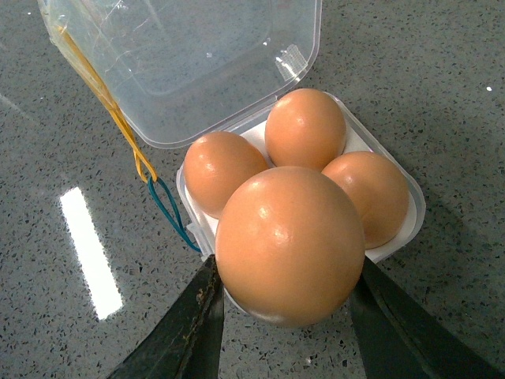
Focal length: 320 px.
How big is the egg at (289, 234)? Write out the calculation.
Real size ~ 4.1 cm
Edge pixels: (289, 166), (289, 326)
Size in the image = 326 - 166 = 160 px
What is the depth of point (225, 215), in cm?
8.6
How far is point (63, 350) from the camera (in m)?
0.176
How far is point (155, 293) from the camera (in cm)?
18.0
